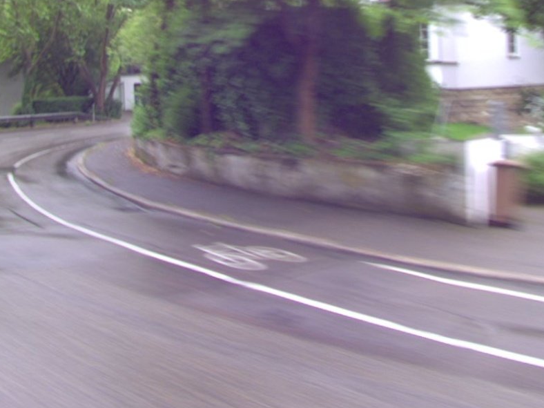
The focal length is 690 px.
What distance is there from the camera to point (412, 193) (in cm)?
1004

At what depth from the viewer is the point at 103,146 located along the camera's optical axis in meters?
24.7

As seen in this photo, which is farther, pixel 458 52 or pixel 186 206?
pixel 458 52

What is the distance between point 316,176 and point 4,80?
5413 cm

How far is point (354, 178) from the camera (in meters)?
10.7

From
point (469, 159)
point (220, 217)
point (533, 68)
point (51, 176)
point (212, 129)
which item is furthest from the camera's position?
point (533, 68)

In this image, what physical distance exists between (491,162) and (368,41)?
15.9ft

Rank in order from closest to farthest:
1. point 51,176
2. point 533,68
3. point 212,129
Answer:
point 212,129, point 51,176, point 533,68

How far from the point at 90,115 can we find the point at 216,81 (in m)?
36.1

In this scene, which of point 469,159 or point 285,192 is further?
point 285,192

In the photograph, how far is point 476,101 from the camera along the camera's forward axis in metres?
24.5

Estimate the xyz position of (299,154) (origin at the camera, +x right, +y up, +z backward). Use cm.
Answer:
(47, 82, -1169)

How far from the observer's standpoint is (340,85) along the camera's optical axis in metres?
12.6

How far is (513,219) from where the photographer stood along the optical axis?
9.62m

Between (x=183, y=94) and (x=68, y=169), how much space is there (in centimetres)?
527

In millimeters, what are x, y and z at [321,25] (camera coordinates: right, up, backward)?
(880, 3084, -12102)

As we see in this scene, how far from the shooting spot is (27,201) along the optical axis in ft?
42.2

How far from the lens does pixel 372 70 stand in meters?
13.7

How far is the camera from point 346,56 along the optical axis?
1278 centimetres

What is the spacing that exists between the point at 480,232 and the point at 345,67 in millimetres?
4739

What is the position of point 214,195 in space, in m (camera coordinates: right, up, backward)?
(-1.07, 0.17, -12.72)

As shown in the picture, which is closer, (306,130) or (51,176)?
(306,130)

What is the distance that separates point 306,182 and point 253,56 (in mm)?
2576
